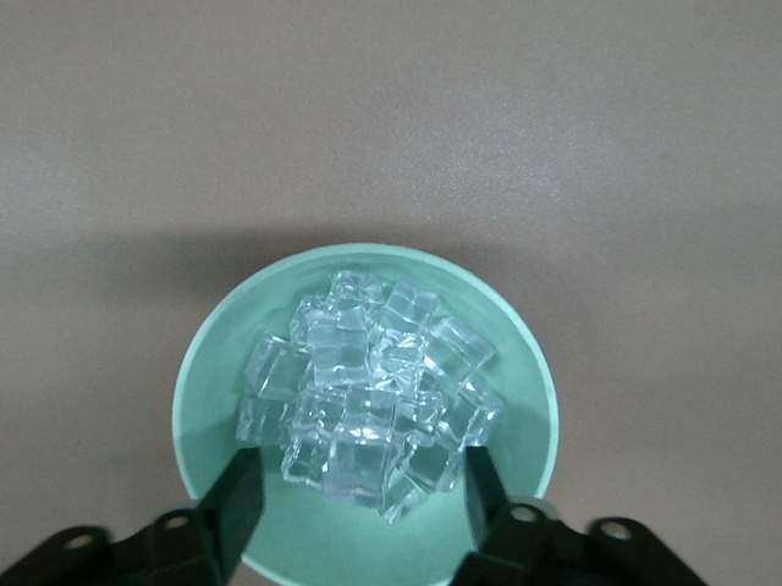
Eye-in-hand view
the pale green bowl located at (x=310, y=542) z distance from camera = 191 millimeters
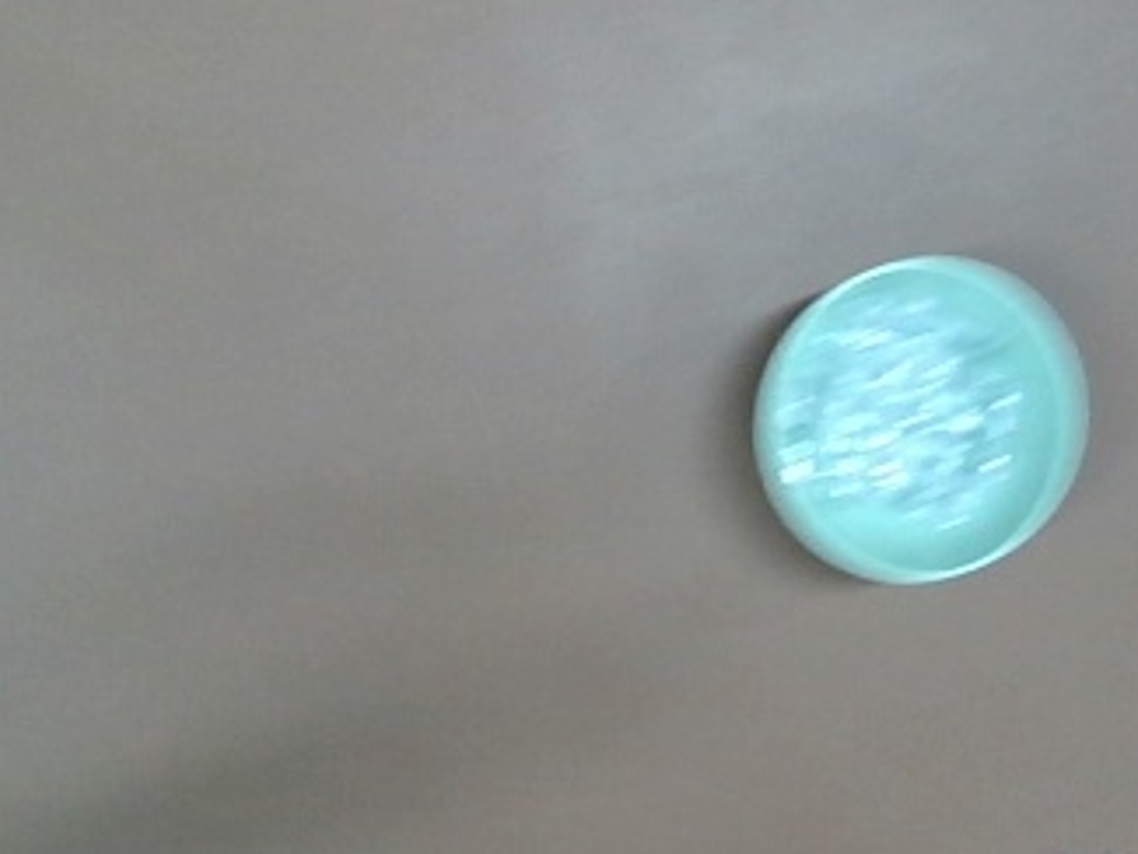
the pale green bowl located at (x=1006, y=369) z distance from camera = 592 millimeters
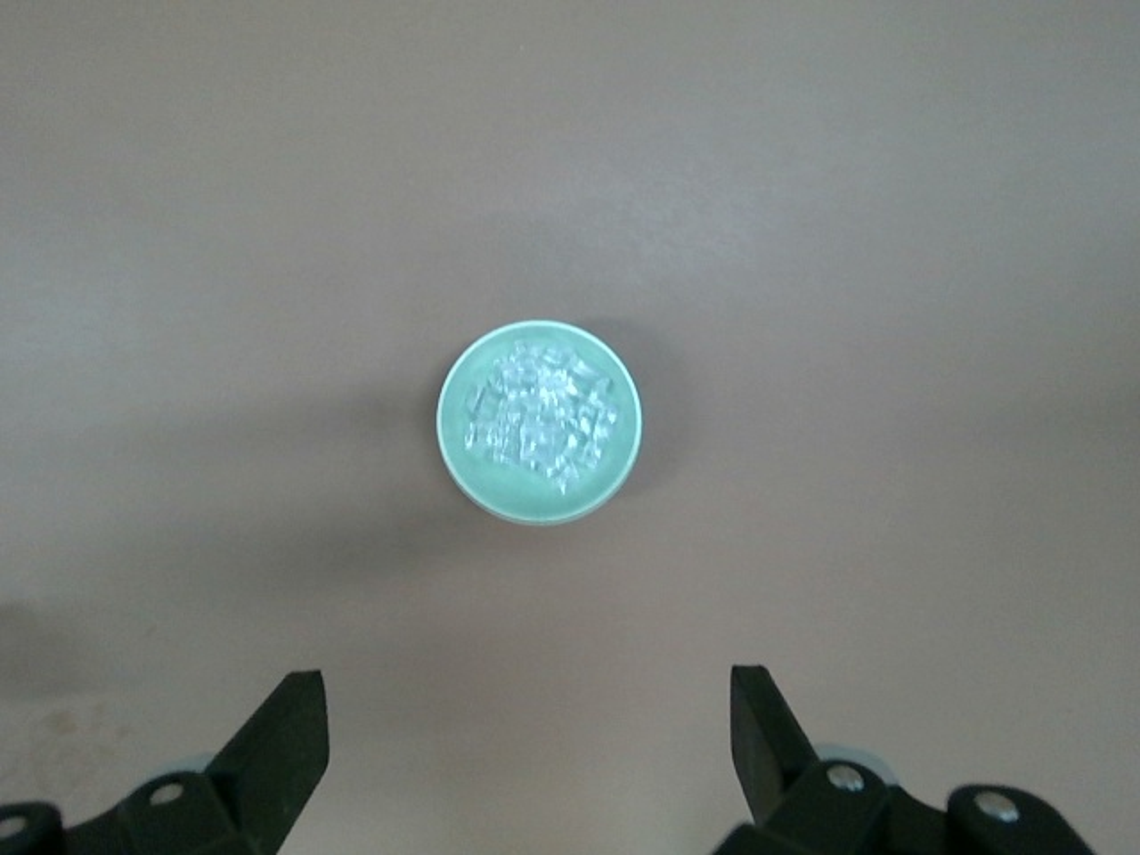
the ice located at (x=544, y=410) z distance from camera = 477 millimeters
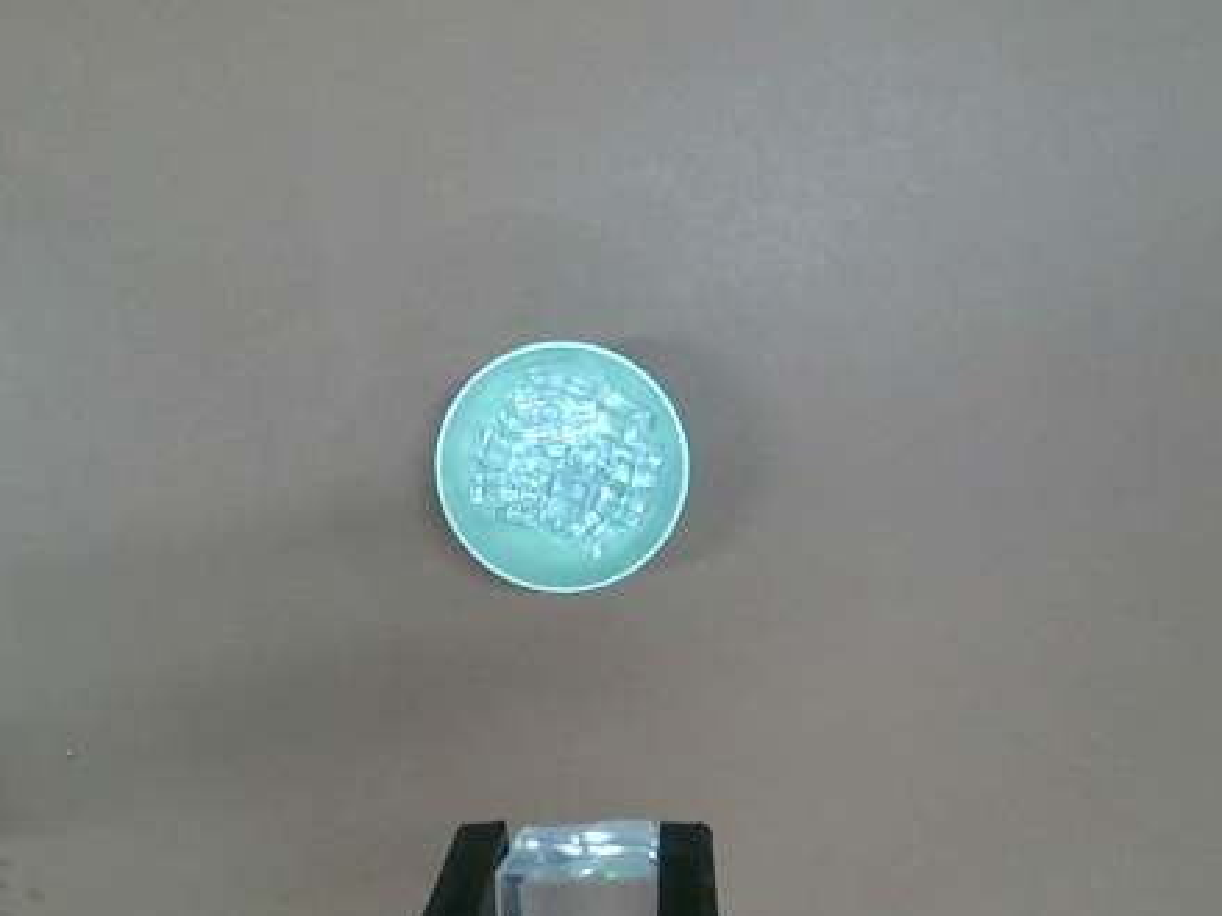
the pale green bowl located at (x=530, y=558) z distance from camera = 598 millimeters
